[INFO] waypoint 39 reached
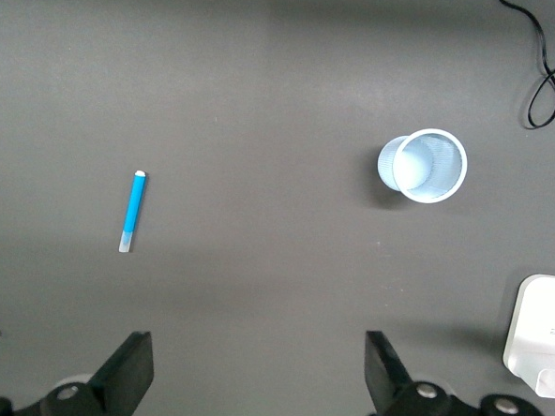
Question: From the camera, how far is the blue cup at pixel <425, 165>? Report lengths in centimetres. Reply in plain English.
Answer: It's 52.9 cm away.

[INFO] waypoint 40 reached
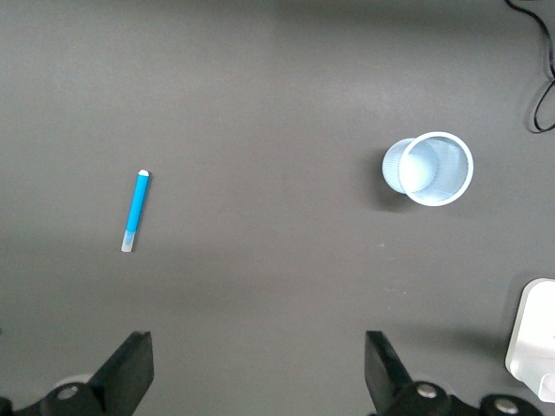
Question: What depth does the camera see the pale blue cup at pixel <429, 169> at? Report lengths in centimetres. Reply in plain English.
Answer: Looks like 52.7 cm.

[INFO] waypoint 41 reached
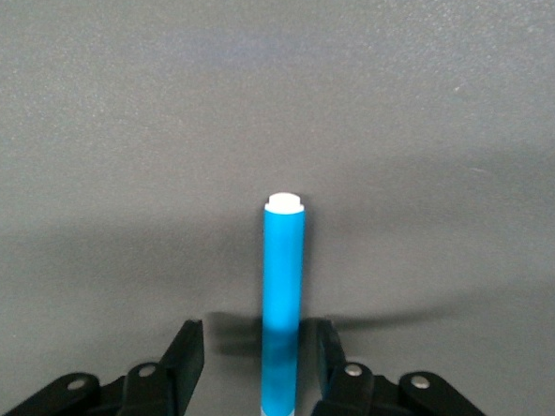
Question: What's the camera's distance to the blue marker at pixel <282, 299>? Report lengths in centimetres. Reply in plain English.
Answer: Looks like 14.4 cm.

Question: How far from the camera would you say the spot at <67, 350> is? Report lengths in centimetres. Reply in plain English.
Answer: Its depth is about 16.9 cm.

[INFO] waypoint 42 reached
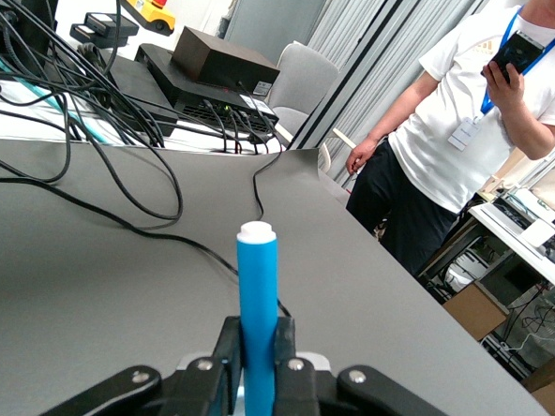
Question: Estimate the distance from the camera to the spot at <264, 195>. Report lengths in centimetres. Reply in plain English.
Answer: 58.2 cm.

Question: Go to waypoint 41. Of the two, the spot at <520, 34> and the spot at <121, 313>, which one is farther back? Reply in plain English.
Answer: Farther: the spot at <121, 313>

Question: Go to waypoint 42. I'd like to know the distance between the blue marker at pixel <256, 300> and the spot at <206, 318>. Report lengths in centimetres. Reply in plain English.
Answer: Roughly 21.4 cm in a straight line.

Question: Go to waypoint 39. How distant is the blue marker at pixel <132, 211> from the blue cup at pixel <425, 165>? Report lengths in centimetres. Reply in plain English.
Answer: Roughly 44.9 cm.

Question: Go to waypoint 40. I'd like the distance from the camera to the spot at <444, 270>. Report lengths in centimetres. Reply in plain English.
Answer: 56.2 cm from the camera.

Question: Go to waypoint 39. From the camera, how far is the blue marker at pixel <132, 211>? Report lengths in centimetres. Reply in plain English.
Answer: Estimated at 56.6 cm.

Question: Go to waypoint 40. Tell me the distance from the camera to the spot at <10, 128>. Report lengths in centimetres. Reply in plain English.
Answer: Its depth is about 56.0 cm.

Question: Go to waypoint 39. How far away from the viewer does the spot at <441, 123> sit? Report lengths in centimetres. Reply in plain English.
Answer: I'd say 53.0 cm.

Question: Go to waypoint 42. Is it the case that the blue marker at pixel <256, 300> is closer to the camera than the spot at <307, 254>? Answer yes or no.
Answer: yes

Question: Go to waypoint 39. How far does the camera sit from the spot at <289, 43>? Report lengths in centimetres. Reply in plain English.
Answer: 52.3 cm from the camera.

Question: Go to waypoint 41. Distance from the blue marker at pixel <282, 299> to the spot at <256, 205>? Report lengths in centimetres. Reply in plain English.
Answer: I'd say 3.9 cm.

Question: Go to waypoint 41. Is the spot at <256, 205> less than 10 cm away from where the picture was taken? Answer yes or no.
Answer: no

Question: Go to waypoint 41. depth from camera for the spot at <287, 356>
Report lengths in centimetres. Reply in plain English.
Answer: It's roughly 15.1 cm from the lens.

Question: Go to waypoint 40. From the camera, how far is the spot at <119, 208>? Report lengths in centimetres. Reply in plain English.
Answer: Depth: 57.2 cm.

